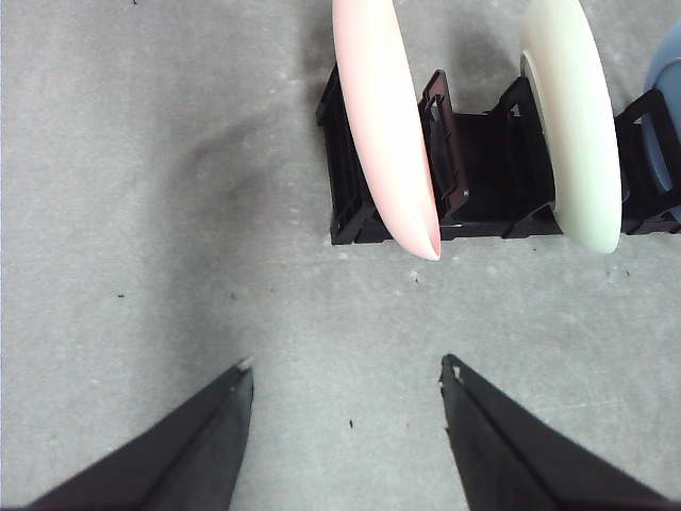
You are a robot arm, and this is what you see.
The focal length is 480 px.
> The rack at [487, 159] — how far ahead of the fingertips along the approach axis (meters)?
Roughly 0.332m.
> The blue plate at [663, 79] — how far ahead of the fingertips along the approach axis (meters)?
Roughly 0.336m.
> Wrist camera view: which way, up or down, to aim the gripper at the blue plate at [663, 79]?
Up.
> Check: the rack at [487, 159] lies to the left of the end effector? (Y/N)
N.
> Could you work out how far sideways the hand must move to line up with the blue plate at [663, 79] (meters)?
Right 0.268m.
